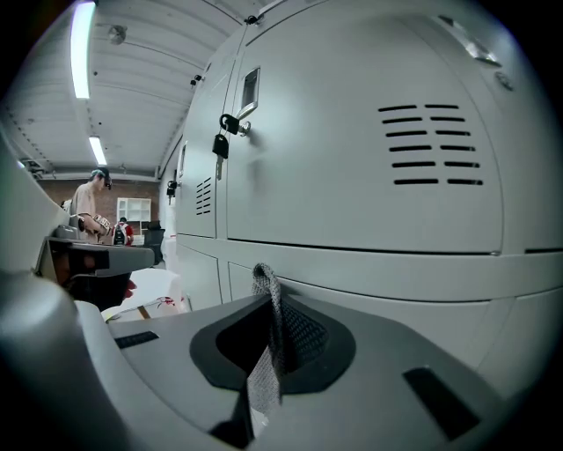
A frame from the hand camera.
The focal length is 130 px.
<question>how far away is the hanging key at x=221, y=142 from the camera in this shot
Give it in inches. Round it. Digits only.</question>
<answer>5</answer>
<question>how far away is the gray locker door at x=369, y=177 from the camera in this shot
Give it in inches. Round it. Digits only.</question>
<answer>3</answer>
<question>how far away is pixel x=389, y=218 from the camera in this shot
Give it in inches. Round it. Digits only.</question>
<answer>3</answer>
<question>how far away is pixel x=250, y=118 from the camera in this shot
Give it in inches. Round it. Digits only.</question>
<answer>6</answer>
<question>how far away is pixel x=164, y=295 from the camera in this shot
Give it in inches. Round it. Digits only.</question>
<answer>16</answer>
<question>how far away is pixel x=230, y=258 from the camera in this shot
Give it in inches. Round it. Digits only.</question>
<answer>7</answer>
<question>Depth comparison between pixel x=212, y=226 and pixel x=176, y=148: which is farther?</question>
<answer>pixel x=176, y=148</answer>
